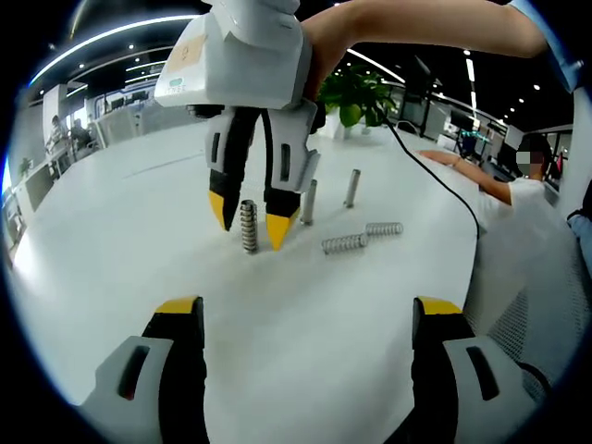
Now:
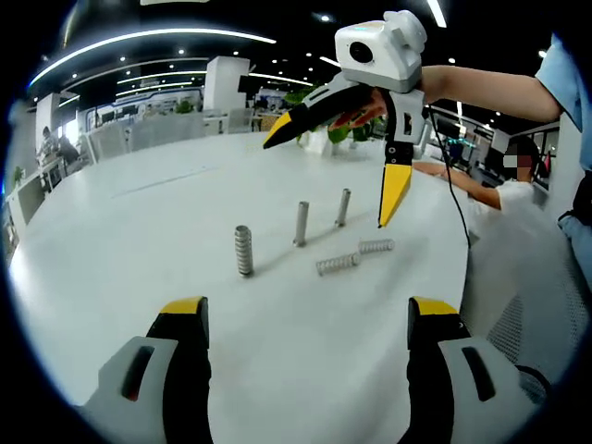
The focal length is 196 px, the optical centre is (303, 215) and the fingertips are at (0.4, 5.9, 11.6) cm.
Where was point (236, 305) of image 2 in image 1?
[239, 283]
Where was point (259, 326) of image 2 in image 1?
[261, 304]
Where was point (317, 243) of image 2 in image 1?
[324, 222]
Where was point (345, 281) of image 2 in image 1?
[351, 263]
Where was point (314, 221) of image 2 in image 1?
[323, 201]
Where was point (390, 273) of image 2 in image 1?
[397, 257]
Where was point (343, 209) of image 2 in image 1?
[352, 190]
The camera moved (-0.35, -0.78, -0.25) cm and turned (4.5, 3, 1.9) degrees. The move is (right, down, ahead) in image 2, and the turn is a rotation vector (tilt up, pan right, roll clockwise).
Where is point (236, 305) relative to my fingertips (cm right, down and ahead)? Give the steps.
Match in image 1: (239, 283)
Lens distortion: too large to triangulate
Depth ≈ 16.4 cm
Right of the camera ≈ -6.4 cm
Down from the camera ≈ 8.5 cm
From the fingertips = (right, down, depth) - fingertips = (-6.4, 8.5, 16.4) - (0.4, 5.9, 11.6) = (-6.8, 2.6, 4.8) cm
If I closed now, would that point be between the fingertips? no
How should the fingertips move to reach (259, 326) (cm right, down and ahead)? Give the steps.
Match in image 1: (261, 304)
Lens distortion: too large to triangulate
Depth ≈ 14.9 cm
Right of the camera ≈ -3.9 cm
Down from the camera ≈ 9.7 cm
From the fingertips = (right, down, depth) - fingertips = (-3.9, 9.7, 14.9) - (0.4, 5.9, 11.6) = (-4.3, 3.8, 3.3) cm
If I closed now, would that point be between the fingertips? no
